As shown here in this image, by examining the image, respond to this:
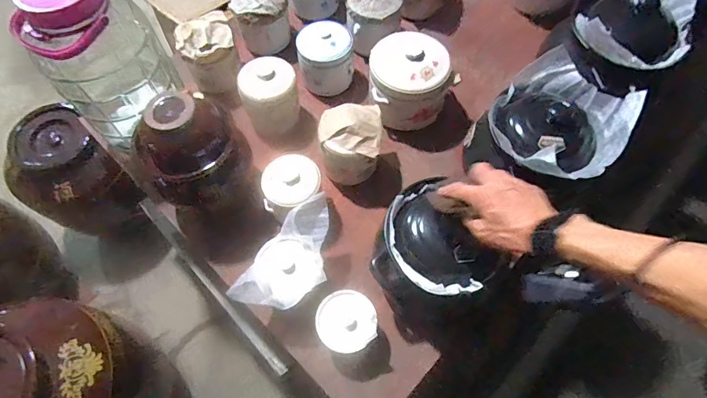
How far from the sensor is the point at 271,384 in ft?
3.697

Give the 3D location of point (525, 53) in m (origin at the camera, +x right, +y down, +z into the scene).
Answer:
(0.408, -0.346, 0.970)

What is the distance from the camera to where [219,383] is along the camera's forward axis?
3.747 ft

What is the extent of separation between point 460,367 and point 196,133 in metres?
0.888

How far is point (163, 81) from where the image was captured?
0.787 meters

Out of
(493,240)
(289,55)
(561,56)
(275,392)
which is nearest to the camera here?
(493,240)

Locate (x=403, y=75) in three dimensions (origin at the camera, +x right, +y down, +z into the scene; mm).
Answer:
(95, -235, 776)

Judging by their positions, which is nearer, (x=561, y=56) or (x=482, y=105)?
(x=561, y=56)

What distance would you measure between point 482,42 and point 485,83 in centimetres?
10.9

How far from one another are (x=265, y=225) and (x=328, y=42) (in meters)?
0.399

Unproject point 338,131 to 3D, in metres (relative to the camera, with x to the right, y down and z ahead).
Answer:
(-0.026, -0.120, 0.727)

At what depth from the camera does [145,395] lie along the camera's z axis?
95.7 centimetres

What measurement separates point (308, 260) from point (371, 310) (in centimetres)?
13.1

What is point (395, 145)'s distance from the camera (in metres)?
0.863

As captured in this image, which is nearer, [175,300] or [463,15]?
[463,15]

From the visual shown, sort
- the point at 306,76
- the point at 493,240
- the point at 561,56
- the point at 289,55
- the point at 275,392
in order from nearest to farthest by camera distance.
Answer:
the point at 493,240 → the point at 561,56 → the point at 306,76 → the point at 289,55 → the point at 275,392

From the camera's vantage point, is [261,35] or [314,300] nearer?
[314,300]

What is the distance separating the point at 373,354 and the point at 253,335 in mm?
309

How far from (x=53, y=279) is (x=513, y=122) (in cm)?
127.7

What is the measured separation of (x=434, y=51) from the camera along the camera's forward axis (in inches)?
31.12

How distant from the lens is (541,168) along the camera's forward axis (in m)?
0.642

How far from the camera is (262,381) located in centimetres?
113.2

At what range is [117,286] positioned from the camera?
121.5 cm
